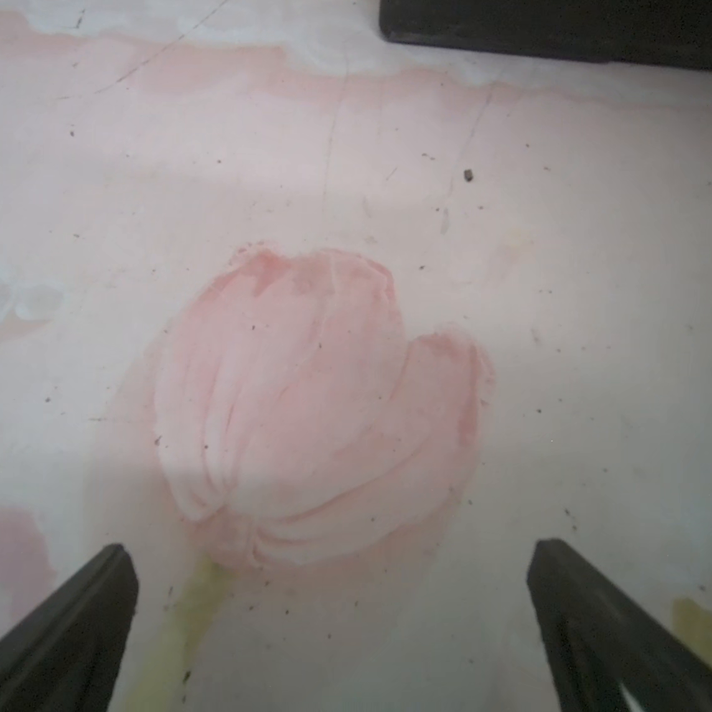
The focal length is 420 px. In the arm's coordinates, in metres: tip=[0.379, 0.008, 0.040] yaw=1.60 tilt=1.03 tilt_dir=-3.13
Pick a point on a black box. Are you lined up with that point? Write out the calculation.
Black box: pixel (618, 10)
Where the gripper would land if it went straight down: (332, 574)
Error right in the picture ≈ 0.142 m
Error up in the picture ≈ 0.224 m
Picture right, in the arm's axes = (cos(yaw), sin(yaw)) = (cos(1.60), sin(1.60)) = (-0.029, 1.000)
Picture up, in the arm's axes = (-sin(yaw), cos(yaw)) = (-1.000, -0.029)
Move = error right * picture right + error up * picture up = 0.142 * (-0.029, 1.000) + 0.224 * (-1.000, -0.029) = (-0.228, 0.136) m
Goal = tip + move = (0.379, 0.008) + (-0.228, 0.136) = (0.151, 0.144) m
Distance to move = sqrt((-0.228)^2 + 0.136^2) = 0.265 m
Lined up (within 0.02 m)? 0.265 >= 0.02, so no
